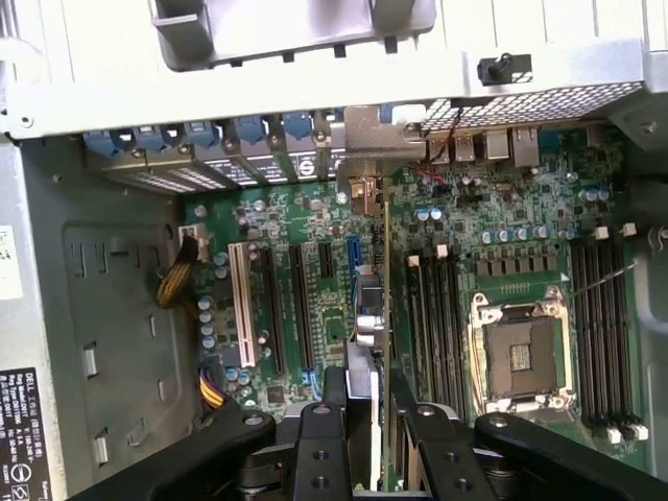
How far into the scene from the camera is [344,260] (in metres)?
0.296

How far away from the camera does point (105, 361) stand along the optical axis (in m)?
0.185

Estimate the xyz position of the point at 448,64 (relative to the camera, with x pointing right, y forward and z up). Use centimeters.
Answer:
(4.0, 14.2, 6.7)

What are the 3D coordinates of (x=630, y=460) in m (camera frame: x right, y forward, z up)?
(0.227, 0.310, -0.157)

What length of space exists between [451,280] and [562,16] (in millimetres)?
224

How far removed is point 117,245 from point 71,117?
3.24 inches

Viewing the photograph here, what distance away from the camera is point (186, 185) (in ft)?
0.815

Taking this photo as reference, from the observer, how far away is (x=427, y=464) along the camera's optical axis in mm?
81

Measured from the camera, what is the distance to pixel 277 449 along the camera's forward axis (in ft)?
0.316

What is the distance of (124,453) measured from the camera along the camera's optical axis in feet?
0.631

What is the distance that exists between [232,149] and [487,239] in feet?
0.630

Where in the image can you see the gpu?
[386, 292]

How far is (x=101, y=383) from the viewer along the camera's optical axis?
7.06 inches

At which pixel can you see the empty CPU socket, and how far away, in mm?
[520, 355], 302 mm

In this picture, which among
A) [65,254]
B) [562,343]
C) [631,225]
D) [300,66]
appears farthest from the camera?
[562,343]

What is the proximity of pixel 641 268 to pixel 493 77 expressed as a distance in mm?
242

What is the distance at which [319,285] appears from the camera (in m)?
0.296

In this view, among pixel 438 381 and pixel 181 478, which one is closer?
pixel 181 478

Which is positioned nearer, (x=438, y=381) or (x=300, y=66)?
(x=300, y=66)
